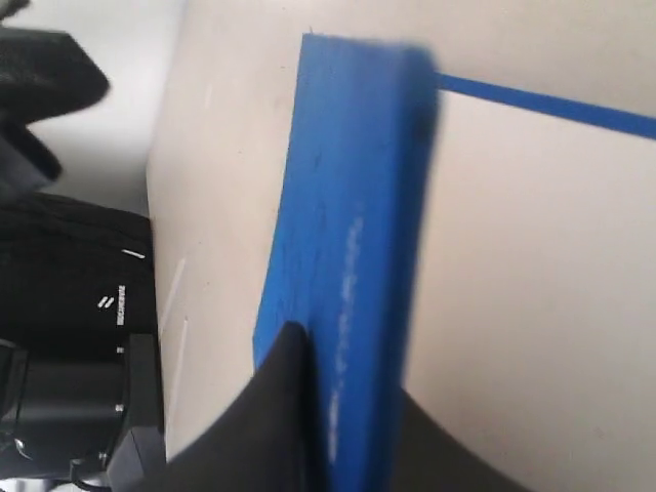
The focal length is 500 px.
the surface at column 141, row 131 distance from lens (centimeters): 82
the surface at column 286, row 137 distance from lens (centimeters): 32
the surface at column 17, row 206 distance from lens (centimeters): 56
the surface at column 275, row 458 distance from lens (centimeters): 7
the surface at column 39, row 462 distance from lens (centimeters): 48
